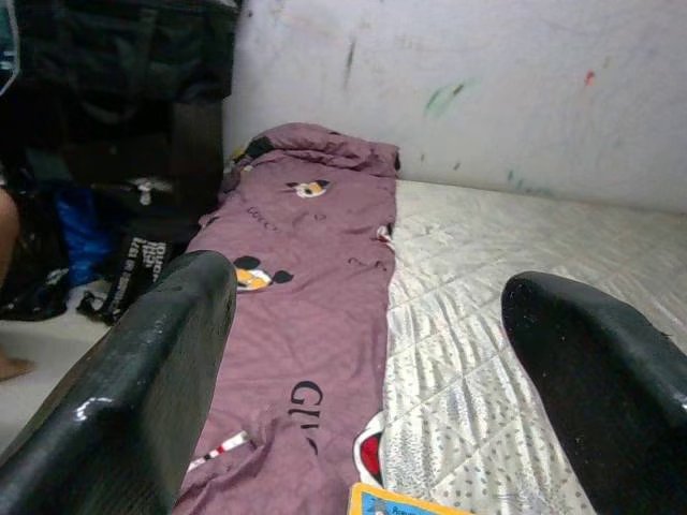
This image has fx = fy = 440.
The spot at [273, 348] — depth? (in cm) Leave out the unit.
66.2
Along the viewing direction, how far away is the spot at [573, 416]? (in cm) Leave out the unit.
7.7
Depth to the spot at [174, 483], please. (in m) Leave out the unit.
0.073
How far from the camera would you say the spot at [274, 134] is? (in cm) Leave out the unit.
139.9
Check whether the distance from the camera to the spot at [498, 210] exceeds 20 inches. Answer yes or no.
yes
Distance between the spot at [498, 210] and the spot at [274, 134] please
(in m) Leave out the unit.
0.745
